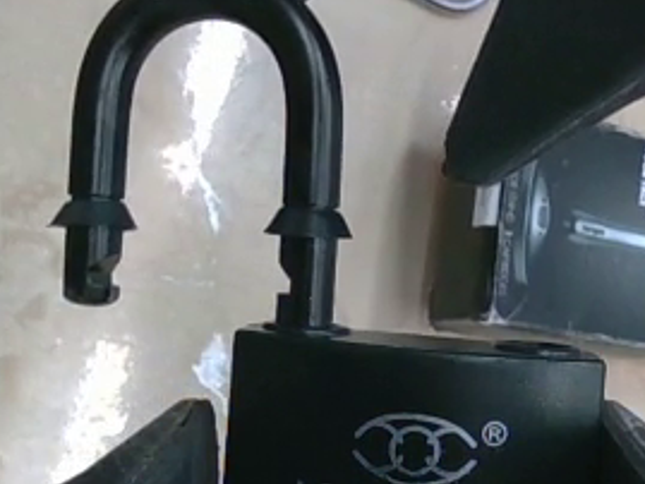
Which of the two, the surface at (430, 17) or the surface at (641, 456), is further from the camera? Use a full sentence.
Comparing the surface at (641, 456) and the surface at (430, 17), the more distant object is the surface at (430, 17).
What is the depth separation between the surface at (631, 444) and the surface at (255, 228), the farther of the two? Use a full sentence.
With the surface at (631, 444) set to zero depth, the surface at (255, 228) sits at 312 millimeters.
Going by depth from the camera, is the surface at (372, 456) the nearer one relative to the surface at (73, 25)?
Yes
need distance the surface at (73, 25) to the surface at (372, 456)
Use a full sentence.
The direct distance between the surface at (73, 25) and the surface at (372, 456) works out to 322 millimeters.
